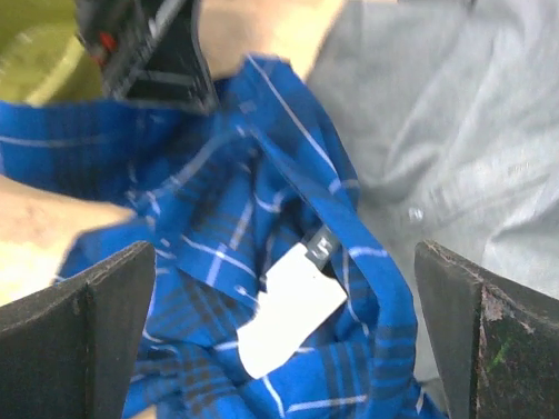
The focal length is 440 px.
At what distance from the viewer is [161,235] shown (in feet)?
1.131

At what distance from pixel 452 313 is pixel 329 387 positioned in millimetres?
170

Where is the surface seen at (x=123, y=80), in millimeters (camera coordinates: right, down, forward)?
(-92, -76, 257)

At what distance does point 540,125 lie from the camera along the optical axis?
0.290 m

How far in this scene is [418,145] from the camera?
1.161ft

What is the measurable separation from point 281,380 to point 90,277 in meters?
0.200

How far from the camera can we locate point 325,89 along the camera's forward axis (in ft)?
1.347

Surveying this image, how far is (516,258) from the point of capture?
247 millimetres

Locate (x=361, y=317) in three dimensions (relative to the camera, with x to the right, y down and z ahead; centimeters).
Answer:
(5.2, 6.8, 27.7)

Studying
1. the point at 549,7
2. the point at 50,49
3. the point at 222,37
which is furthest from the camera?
the point at 50,49

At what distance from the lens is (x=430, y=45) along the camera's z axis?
1.147 ft

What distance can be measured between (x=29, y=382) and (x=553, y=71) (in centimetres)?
32.7

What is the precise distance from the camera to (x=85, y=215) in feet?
1.718

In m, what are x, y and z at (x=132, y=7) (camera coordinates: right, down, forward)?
(-0.086, -0.118, 0.253)

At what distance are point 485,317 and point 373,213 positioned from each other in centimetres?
25.6

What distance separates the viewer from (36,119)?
35.8cm

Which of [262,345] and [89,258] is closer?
[262,345]

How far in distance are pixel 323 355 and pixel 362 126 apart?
211 mm

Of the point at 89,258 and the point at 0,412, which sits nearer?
the point at 0,412

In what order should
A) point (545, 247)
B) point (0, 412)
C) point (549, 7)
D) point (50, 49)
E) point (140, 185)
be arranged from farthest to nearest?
point (50, 49) > point (140, 185) > point (549, 7) > point (545, 247) > point (0, 412)

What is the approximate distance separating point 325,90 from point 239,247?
0.178 metres

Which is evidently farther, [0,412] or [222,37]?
[222,37]

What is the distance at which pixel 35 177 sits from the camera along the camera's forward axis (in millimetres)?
397
